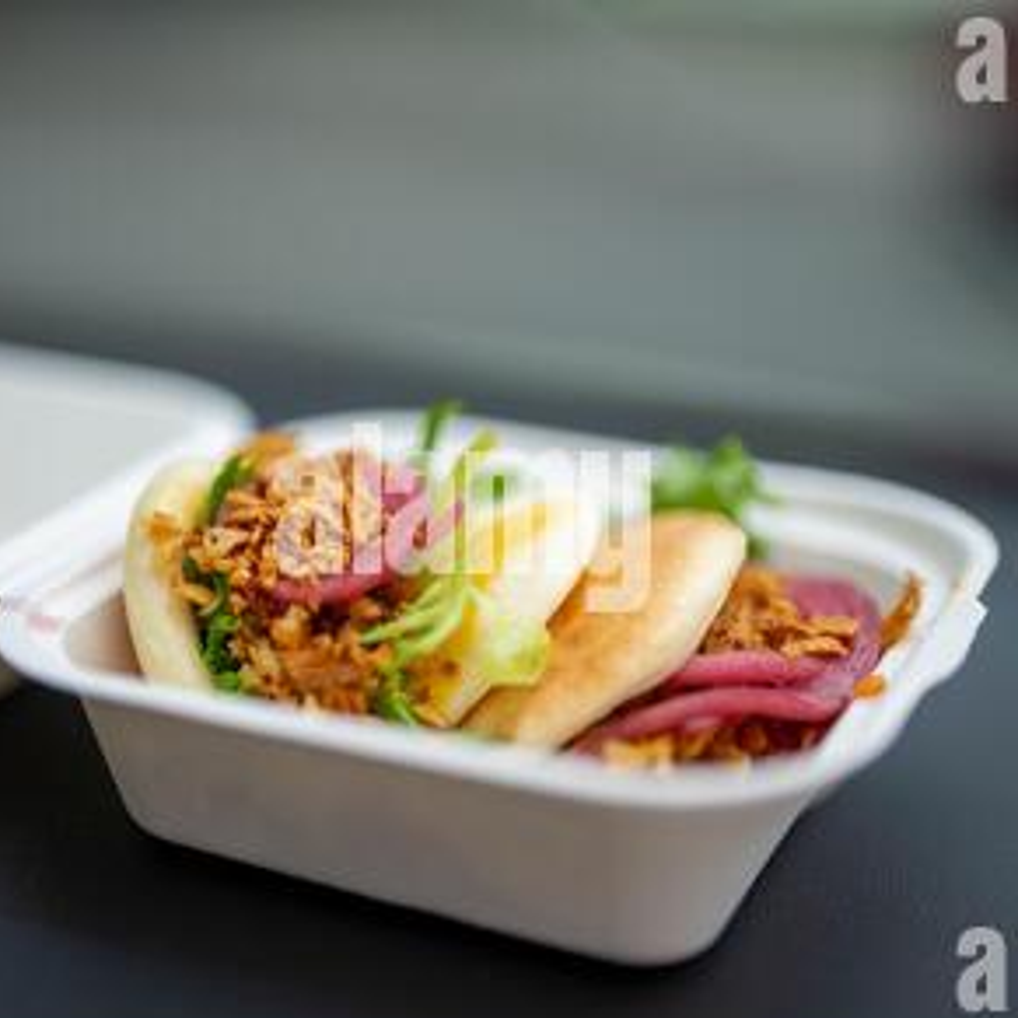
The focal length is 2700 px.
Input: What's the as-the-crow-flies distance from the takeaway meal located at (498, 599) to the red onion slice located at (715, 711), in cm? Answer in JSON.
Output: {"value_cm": 4.2}
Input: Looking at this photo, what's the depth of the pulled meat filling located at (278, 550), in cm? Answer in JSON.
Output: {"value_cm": 47.3}
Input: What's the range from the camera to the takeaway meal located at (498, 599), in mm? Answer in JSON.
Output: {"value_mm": 467}
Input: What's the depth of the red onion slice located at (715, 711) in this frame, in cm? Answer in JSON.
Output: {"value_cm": 45.7}
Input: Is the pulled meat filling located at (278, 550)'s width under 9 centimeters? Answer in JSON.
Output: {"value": true}
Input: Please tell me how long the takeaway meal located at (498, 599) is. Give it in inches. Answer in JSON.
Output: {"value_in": 5.3}
